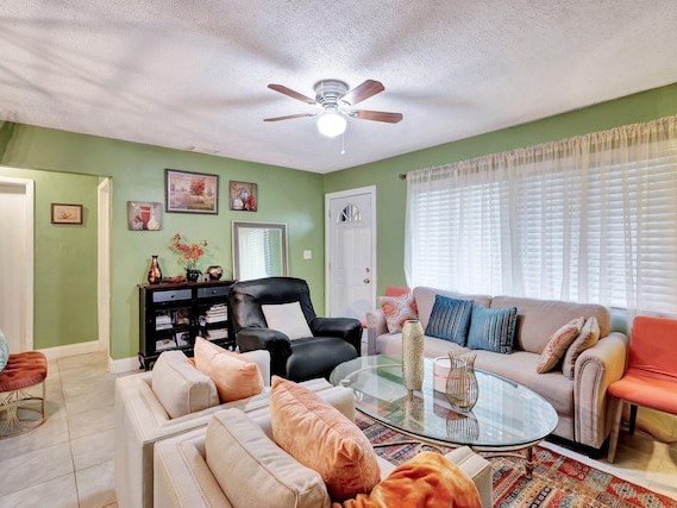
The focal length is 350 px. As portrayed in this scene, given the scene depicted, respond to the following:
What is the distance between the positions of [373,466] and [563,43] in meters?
2.37

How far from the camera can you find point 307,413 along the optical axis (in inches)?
40.7

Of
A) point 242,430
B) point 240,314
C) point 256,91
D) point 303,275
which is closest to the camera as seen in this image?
point 242,430

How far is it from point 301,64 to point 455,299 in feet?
7.70

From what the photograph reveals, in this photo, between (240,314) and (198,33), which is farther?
(240,314)

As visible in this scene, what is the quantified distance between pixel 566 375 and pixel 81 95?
405 cm

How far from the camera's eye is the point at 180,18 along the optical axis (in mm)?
1847

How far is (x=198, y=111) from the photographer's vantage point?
3.08m

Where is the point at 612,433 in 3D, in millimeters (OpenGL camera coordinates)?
(1677, -1100, -2099)

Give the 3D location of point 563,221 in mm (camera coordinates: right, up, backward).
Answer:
(1929, 275, -2956)

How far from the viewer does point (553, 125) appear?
3055mm

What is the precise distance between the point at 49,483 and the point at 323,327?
6.90ft

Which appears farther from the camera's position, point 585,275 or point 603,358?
point 585,275

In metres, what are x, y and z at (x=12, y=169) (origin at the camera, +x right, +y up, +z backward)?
(-3.66, 0.95, -4.16)

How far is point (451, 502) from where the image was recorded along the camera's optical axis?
2.52 feet

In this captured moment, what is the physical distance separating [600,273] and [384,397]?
2.06 metres

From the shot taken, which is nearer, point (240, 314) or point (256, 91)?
point (256, 91)

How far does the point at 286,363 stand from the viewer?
2829 mm

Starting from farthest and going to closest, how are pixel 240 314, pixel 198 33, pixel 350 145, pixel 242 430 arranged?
pixel 350 145 > pixel 240 314 > pixel 198 33 > pixel 242 430

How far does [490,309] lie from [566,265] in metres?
0.72

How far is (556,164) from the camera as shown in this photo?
9.79 feet

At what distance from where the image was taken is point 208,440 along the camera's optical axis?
1.07 metres

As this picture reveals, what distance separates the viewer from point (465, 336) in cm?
308
